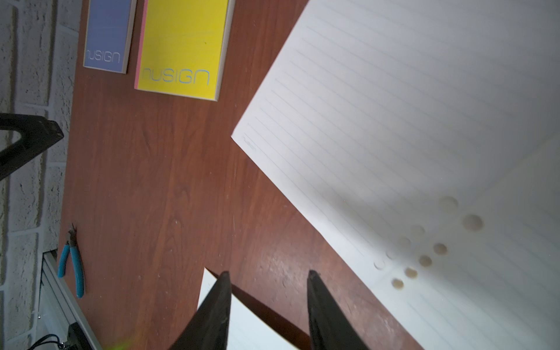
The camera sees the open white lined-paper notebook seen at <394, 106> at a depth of 11.4 centimetres.
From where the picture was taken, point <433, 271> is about 10.6 centimetres away.
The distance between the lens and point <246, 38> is 16.8 centimetres.
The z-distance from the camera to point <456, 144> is 10.1 centimetres.
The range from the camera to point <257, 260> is 16.3 centimetres.
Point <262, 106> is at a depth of 15.9 centimetres.
